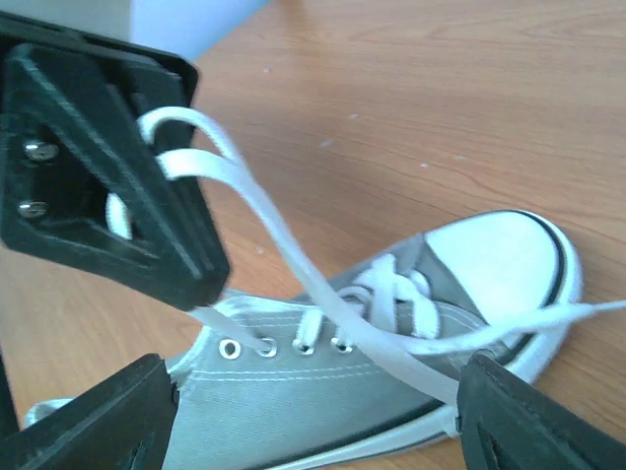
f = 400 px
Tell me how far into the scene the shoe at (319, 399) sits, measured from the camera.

The shoe at (319, 399) sits about 16.5cm away.

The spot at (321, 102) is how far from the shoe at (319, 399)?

Just about 32.0cm.

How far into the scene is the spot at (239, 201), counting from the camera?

It's roughly 35.0cm from the lens.

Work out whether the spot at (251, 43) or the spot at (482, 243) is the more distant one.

The spot at (251, 43) is further.

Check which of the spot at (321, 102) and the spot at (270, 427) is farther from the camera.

Farther: the spot at (321, 102)

